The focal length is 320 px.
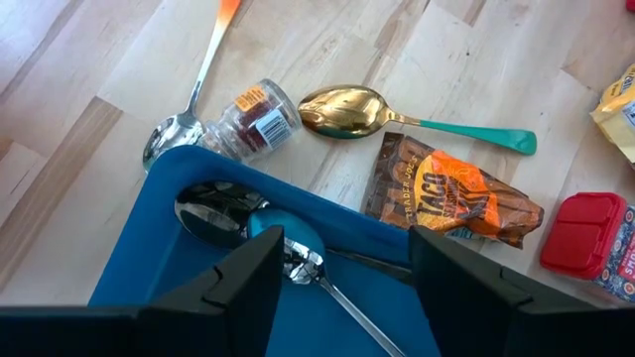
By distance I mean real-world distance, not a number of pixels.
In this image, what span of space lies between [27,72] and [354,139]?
0.761 ft

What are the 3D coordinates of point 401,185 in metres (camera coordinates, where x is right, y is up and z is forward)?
(0.059, -0.003, 0.236)

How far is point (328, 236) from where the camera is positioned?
0.224 m

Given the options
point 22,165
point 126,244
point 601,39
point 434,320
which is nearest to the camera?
point 434,320

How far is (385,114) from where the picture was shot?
23.4 centimetres

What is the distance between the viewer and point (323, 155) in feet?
0.794

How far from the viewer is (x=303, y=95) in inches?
9.63

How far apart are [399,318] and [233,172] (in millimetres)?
164

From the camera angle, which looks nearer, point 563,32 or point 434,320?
point 434,320

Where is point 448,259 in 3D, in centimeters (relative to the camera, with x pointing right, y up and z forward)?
(3.2, -2.0, 8.1)

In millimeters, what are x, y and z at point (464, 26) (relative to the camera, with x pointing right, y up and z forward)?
(123, 132, 271)

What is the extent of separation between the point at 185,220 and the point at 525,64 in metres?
0.299

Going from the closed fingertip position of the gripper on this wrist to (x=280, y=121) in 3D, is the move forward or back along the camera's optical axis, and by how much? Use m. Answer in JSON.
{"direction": "forward", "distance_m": 0.091}

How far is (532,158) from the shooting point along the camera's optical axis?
26.8 centimetres

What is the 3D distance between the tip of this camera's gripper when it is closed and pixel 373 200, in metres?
0.129

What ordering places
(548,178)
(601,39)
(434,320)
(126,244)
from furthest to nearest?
(601,39) > (548,178) > (126,244) > (434,320)

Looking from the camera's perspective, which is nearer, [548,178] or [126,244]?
[126,244]

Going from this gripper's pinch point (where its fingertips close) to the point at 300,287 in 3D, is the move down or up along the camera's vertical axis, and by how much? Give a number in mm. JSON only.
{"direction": "down", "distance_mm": 56}

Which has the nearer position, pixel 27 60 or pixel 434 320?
pixel 434 320

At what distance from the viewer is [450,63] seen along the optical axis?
0.266m

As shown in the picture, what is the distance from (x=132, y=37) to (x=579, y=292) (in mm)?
400

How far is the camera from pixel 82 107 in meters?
0.220

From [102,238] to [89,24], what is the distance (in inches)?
5.98

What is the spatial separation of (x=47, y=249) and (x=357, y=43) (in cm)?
26.4

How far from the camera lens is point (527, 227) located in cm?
21.9

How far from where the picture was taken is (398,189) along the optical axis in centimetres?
23.5

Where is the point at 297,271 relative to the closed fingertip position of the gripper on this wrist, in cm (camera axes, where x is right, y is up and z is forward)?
(-2.5, -3.7, 9.3)
